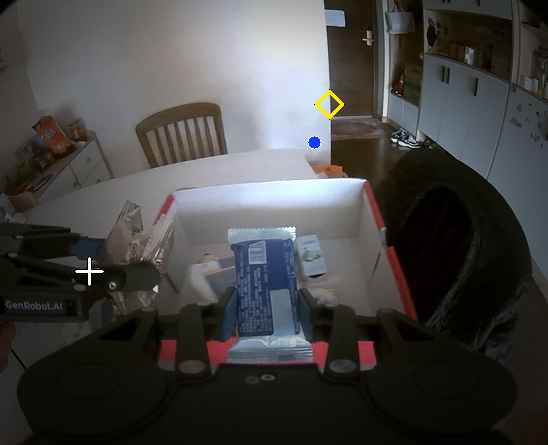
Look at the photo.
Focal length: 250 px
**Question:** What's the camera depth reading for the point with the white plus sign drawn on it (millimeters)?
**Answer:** Approx. 116 mm

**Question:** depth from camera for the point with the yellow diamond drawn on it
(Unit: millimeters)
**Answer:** Approx. 1191 mm

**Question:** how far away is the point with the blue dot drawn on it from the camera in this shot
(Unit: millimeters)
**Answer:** Approx. 1344 mm

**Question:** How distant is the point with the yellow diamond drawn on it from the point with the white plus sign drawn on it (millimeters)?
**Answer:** Approx. 1350 mm

